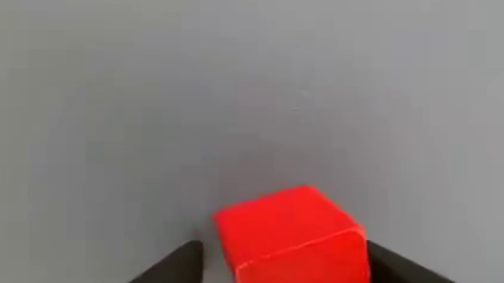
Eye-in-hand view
(1) gap between jaw tips and the red cube at column 297, row 270?
Solution: 3.2 cm.
